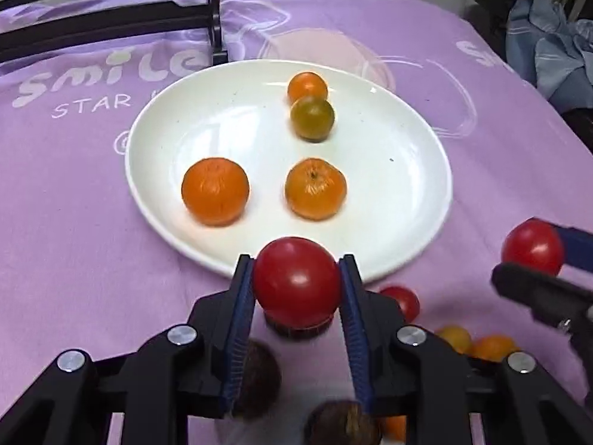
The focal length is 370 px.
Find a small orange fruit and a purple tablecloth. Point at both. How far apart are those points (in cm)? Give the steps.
Small orange fruit: pixel (308, 86), depth ≈ 33.6 cm
Purple tablecloth: pixel (2, 202), depth ≈ 24.1 cm
Gap in the image plane ≈ 28.3 cm
Depth gap = 33.6 - 24.1 = 9.5 cm
Total distance = √(gap in the image plane² + depth gap²) = √(28.3² + 9.5²) = 29.9 cm
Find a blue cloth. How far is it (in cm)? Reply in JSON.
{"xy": [570, 46], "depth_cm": 84.4}
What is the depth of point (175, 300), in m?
0.218
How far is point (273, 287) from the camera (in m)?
0.106
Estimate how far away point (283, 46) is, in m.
0.430
